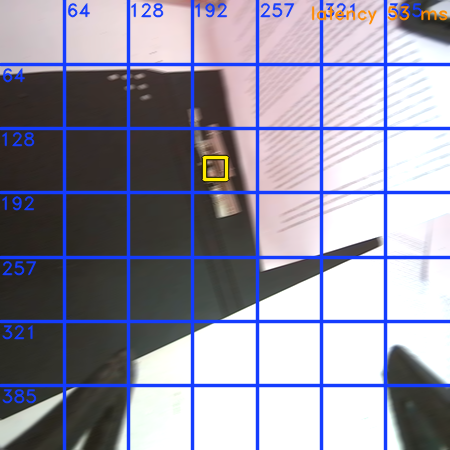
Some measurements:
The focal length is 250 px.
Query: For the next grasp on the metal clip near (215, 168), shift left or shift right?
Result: Left.
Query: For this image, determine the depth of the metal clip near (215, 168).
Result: 320mm.
